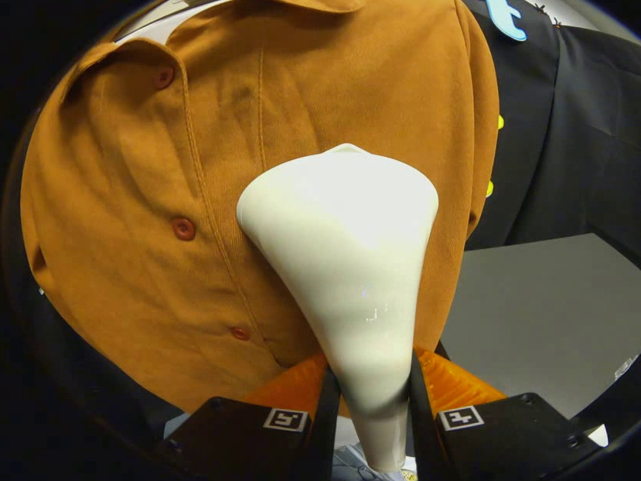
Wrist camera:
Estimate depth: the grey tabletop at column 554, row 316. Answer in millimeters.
Roughly 194 millimeters

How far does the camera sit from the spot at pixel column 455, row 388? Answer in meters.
Roughly 0.078 meters

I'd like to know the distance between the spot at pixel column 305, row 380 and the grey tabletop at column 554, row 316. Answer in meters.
Roughly 0.302 meters

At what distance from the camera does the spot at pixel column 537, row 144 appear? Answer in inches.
Roughly 23.8 inches

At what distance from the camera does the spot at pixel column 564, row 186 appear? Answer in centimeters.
Roughly 58.8 centimeters

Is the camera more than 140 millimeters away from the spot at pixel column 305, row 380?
No

